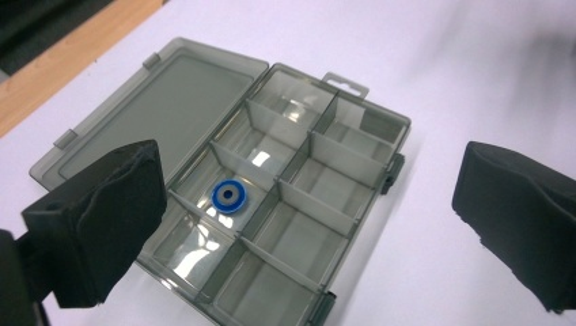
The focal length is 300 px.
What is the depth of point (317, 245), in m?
0.230
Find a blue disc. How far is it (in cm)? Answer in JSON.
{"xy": [228, 193], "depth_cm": 25.0}
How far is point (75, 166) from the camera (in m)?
0.268
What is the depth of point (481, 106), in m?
0.287
